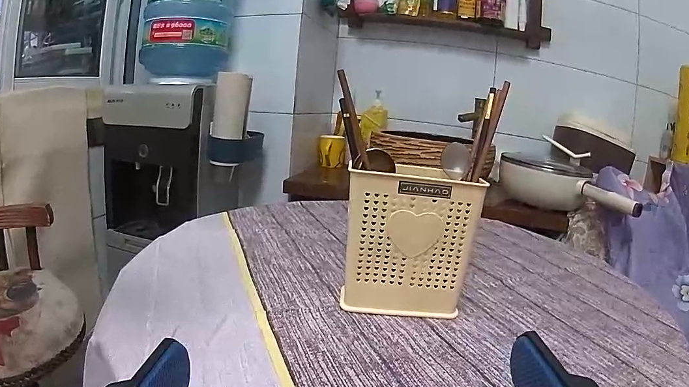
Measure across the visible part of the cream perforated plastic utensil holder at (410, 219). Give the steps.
Actual size ≈ 12.9 cm
Edges: (347, 236), (472, 245)
Size in pixels = √((472 - 347)² + (245 - 236)²) = 125 px
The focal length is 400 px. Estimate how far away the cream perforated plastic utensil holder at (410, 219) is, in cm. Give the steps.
Distance from the camera = focal length · actual size / size in pixels = 400 · 12.9 / 125 = 41.3 cm
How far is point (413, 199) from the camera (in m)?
0.39
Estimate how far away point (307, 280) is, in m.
0.49
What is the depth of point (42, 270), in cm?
61.0
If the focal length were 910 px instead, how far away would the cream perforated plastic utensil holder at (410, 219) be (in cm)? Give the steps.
Distance from the camera = focal length · actual size / size in pixels = 910 · 12.9 / 125 = 93.9 cm
